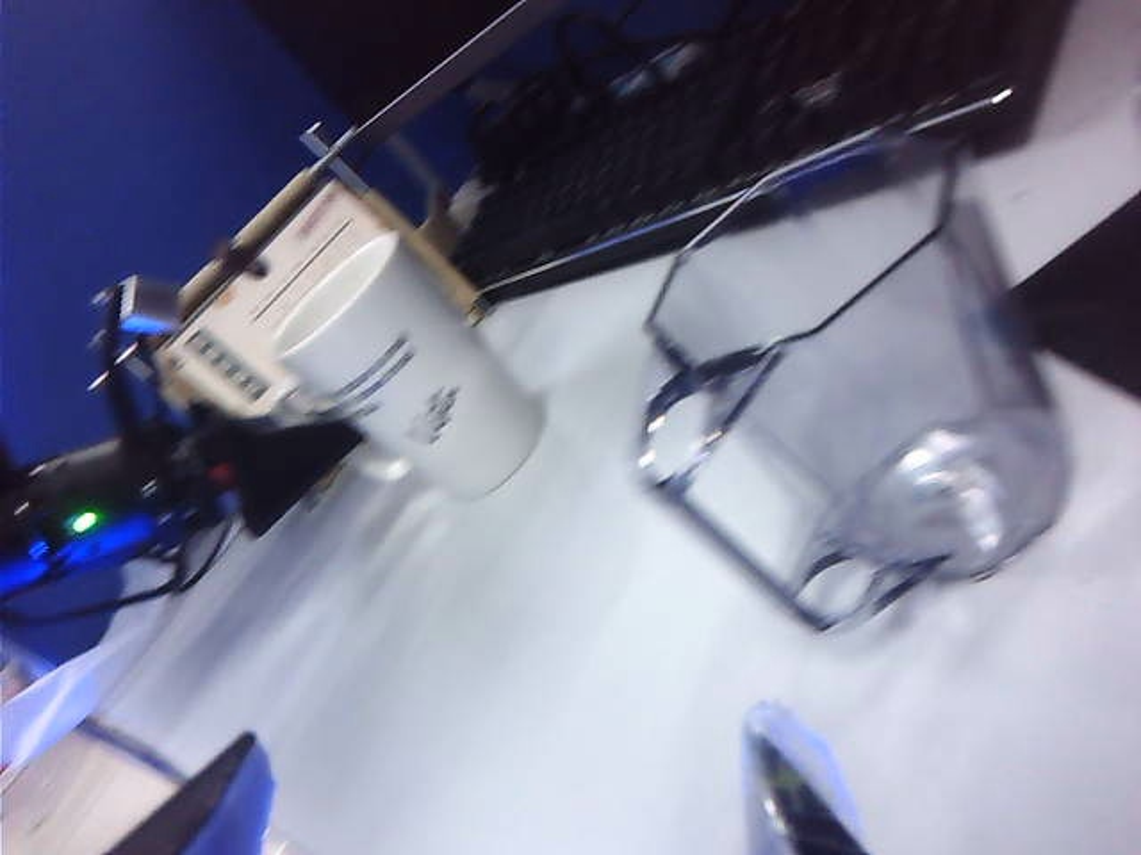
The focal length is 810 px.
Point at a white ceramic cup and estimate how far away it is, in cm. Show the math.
Location: (375, 342)
Opposite edges: (359, 426), (471, 330)
Span in pixels = √((471 − 359)² + (426 − 330)²) = 148 px
Real span ≈ 7.2 cm
Distance = focal length × real span / span in pixels = 810 × 7.2 / 148 = 39.4 cm
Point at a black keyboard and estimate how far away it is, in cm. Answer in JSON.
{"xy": [608, 179], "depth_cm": 51.2}
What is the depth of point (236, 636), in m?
0.501
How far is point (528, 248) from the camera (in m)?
0.550
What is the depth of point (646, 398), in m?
0.389
